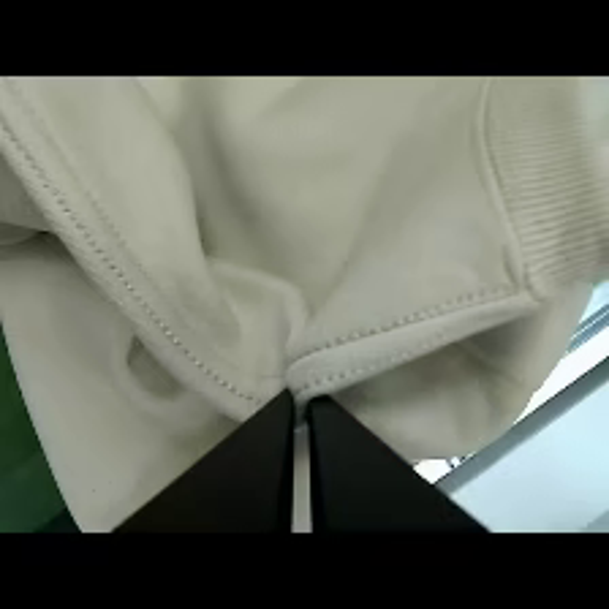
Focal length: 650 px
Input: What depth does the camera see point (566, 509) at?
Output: The depth is 32.9 centimetres.
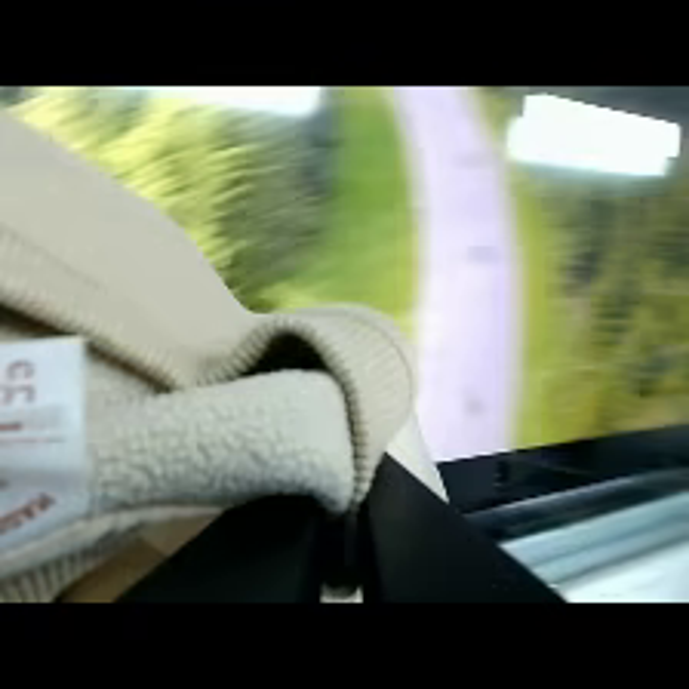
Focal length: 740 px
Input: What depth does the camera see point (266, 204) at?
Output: The depth is 36.3 centimetres.
